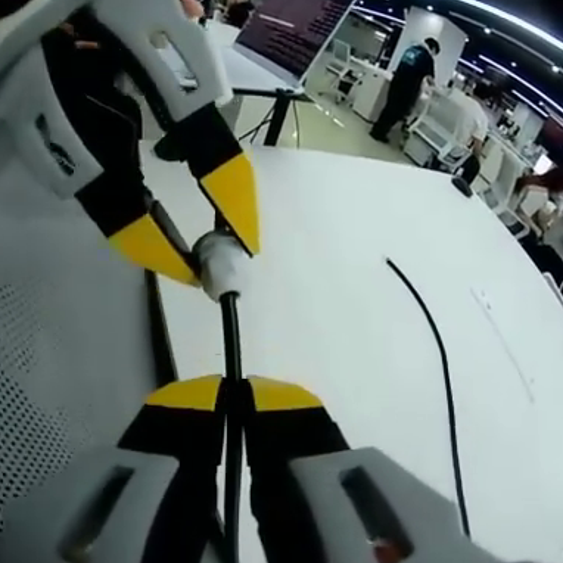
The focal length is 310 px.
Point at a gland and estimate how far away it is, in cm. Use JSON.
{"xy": [220, 264], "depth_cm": 12.5}
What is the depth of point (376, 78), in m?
3.441
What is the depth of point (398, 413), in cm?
28.6
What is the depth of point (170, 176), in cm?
50.1
